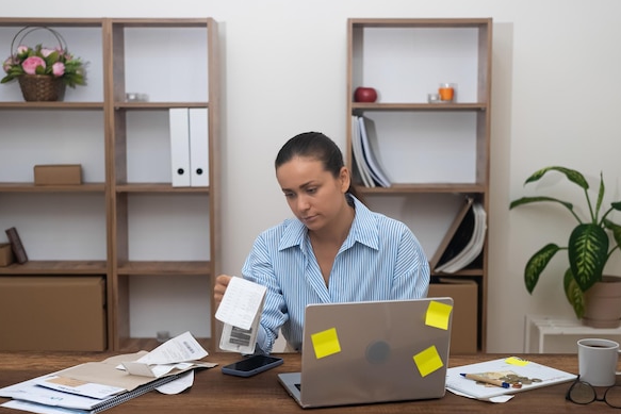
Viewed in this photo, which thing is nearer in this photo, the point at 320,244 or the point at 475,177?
the point at 320,244

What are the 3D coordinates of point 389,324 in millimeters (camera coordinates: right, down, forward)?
(178, 264, 1847)

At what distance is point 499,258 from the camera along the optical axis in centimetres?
416

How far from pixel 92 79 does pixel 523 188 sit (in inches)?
88.0

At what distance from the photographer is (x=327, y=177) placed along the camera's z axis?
2354mm

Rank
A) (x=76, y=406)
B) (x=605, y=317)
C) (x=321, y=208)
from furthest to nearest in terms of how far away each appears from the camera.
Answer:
(x=605, y=317) > (x=321, y=208) > (x=76, y=406)

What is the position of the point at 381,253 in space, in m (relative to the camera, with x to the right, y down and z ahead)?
(0.21, 0.14, 2.43)

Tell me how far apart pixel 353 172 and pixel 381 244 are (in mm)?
1536

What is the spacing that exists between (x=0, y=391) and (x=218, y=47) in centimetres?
245

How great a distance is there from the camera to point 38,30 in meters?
4.10

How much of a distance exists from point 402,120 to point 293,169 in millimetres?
1899

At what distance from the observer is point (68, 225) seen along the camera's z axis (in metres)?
4.19

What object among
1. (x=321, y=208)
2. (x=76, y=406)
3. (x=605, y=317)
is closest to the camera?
(x=76, y=406)

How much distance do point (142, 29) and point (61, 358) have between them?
2.24 meters

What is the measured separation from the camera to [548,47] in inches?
160

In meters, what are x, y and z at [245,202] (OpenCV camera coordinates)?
(-0.33, -0.02, 4.15)

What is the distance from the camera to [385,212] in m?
4.16

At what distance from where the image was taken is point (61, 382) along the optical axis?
2.00 metres

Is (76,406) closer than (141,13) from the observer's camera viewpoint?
Yes

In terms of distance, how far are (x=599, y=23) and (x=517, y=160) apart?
30.5 inches

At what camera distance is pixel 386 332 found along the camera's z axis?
185 centimetres

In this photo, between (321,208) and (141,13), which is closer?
(321,208)

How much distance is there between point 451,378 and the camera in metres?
2.07
